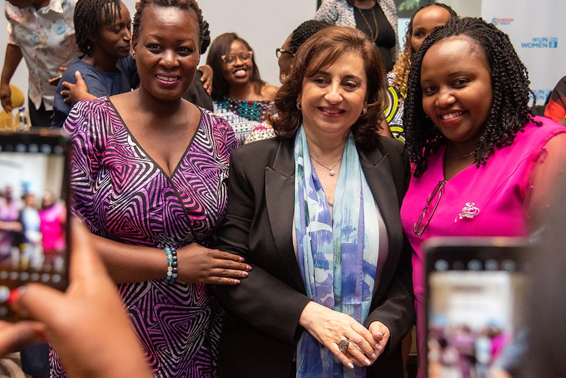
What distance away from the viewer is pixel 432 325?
2.43 ft

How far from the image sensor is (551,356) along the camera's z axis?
1.62ft

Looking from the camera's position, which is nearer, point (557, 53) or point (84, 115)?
point (84, 115)

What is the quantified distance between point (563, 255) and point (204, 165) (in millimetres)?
1485

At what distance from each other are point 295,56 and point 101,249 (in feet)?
3.08

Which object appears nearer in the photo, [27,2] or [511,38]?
[27,2]

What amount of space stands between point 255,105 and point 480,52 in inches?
74.0

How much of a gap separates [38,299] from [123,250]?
1.08 metres

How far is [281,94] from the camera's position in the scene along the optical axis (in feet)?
6.63

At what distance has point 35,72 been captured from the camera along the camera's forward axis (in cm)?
395

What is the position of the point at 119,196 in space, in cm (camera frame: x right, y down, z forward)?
(-50, 2, 173)

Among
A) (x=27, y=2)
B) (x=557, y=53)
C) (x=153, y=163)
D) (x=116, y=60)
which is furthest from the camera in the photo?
(x=557, y=53)

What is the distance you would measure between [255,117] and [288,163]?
150 cm

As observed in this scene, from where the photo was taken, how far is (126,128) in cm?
183

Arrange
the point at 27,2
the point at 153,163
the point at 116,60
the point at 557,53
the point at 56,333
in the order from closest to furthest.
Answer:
the point at 56,333 < the point at 153,163 < the point at 116,60 < the point at 27,2 < the point at 557,53

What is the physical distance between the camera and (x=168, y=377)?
6.08 ft

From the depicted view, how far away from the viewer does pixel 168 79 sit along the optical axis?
1892 mm

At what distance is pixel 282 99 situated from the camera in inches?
79.6

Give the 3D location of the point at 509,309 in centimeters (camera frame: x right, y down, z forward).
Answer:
(27, 14, 70)

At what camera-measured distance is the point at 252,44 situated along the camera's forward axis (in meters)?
5.79

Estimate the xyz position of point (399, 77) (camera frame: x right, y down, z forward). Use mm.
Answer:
(655, -626, 3245)

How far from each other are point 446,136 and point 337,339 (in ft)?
2.31

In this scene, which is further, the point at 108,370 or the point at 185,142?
the point at 185,142
